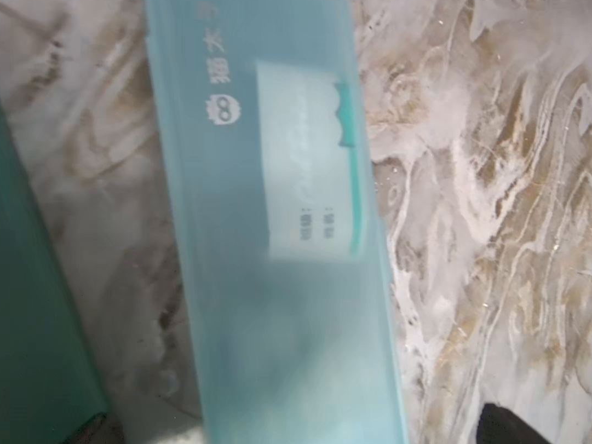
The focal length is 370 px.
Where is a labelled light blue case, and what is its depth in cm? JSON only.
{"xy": [251, 44], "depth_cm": 12.1}
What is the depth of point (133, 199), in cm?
12.3
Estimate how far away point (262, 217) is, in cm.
12.1
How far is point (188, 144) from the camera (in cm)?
11.2
